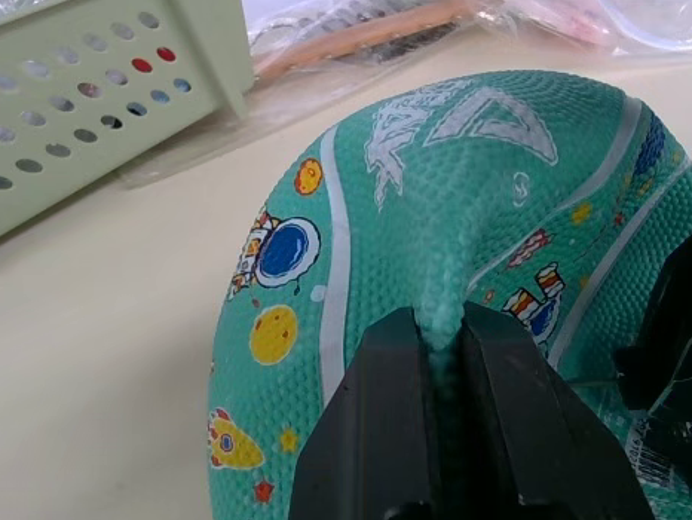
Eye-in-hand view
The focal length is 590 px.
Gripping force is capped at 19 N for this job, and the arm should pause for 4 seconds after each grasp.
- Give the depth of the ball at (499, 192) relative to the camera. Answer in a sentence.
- The camera is separated from the ball at (499, 192) by 0.105 meters.
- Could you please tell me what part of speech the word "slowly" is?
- An adverb
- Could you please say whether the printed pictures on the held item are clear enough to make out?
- Yes, they are reasonably clear.
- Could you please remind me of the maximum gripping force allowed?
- 19 N
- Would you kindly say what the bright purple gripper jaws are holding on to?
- The jaws are black, not purple; they hold a textured, printed item.
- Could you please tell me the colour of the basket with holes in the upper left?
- Pale green
